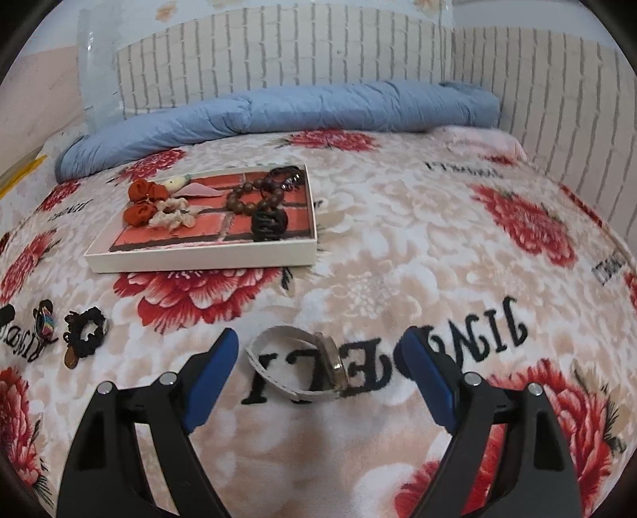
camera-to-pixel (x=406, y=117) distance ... 721 mm
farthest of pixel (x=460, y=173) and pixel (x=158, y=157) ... Pixel (x=158, y=157)
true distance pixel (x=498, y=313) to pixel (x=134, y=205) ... 548 mm
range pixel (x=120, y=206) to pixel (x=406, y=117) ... 897 mm
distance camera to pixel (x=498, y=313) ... 208 mm
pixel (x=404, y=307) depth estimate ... 222 mm
